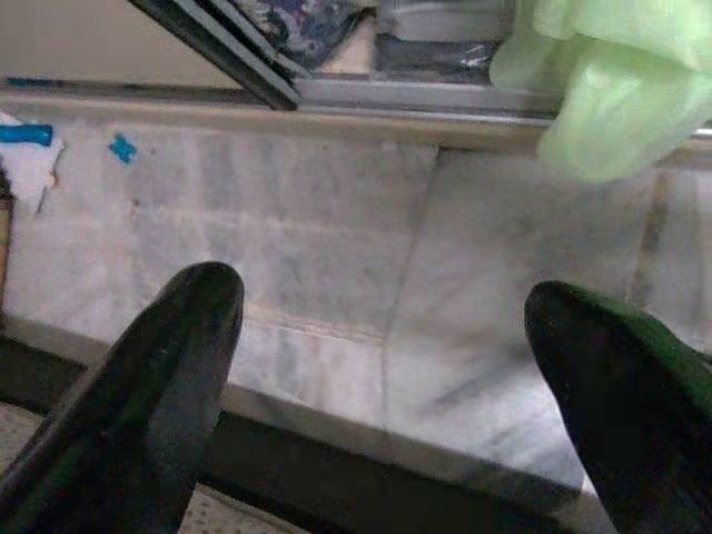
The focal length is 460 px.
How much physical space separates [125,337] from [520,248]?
0.585 m

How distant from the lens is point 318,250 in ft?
2.285

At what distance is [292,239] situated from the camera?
2.336ft

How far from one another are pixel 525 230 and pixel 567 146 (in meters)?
0.255

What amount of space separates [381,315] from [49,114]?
753mm

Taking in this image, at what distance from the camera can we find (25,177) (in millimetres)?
891

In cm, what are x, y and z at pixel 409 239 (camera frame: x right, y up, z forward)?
(7.3, 4.1, 64.7)

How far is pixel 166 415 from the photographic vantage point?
0.208ft

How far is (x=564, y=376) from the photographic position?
3.40 inches

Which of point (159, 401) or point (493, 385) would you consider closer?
point (159, 401)

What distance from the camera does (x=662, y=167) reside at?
535 millimetres

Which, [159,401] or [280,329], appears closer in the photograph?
[159,401]

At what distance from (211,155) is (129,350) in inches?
29.63

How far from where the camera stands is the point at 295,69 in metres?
0.580

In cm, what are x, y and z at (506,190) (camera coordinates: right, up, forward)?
(19.7, 10.3, 60.2)

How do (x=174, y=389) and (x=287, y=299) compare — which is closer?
(x=174, y=389)

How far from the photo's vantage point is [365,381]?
66.9cm

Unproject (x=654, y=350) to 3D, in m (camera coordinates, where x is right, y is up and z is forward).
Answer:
(0.043, -0.012, 0.066)

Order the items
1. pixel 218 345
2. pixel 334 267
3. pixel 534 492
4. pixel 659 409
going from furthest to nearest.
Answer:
1. pixel 334 267
2. pixel 534 492
3. pixel 218 345
4. pixel 659 409

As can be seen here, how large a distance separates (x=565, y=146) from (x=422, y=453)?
1.469ft

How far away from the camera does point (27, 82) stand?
0.830 m

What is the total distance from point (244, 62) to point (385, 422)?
502 millimetres

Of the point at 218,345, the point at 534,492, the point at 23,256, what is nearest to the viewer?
the point at 218,345
